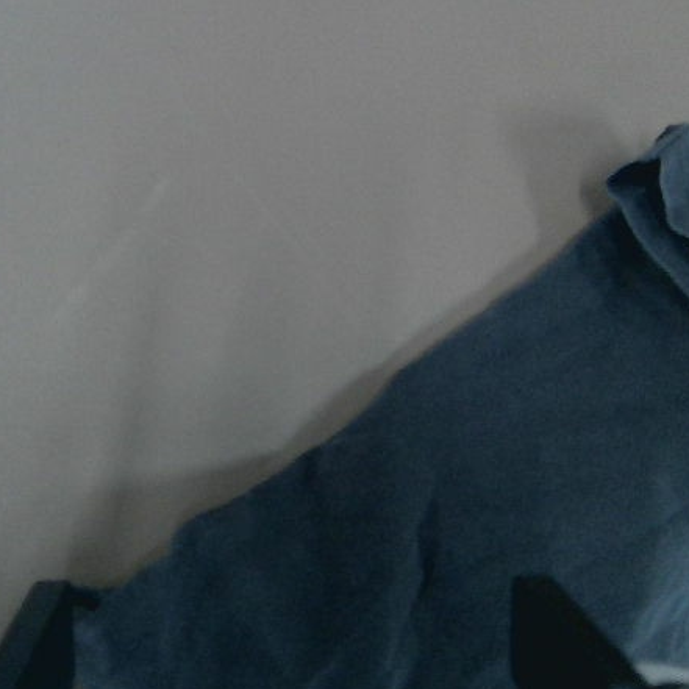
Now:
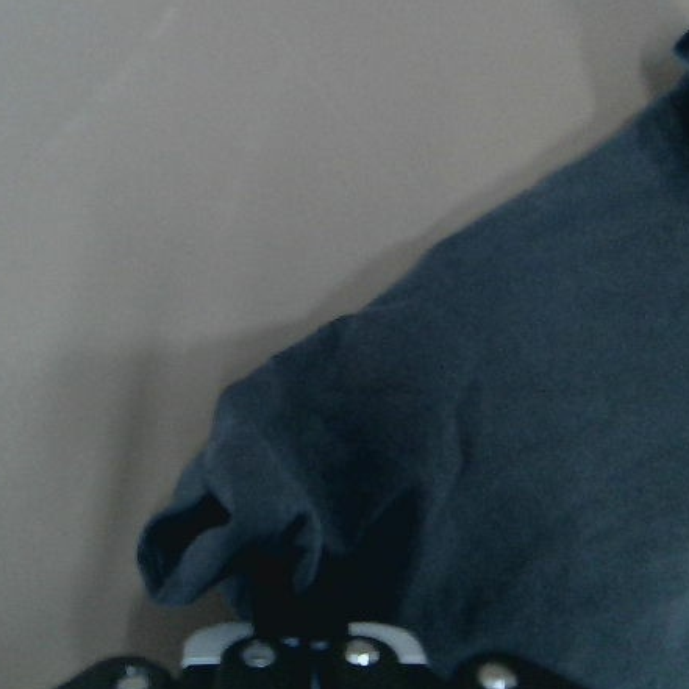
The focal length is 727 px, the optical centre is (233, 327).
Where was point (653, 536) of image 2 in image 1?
out of view
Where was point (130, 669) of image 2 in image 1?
out of view
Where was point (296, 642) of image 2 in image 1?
out of view
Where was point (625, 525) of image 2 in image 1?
out of view
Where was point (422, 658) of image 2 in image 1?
out of view
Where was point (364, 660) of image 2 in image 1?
out of view
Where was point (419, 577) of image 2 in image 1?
out of view
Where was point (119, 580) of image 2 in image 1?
out of view
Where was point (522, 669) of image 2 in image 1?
out of view
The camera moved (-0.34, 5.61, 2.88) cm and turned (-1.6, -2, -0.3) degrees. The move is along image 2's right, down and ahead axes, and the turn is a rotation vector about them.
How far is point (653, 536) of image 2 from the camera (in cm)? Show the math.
Match in image 1: out of view, so can't triangulate
Estimated depth ≈ 18.6 cm
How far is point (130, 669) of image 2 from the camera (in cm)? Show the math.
Match in image 1: out of view, so can't triangulate
Estimated depth ≈ 10.7 cm
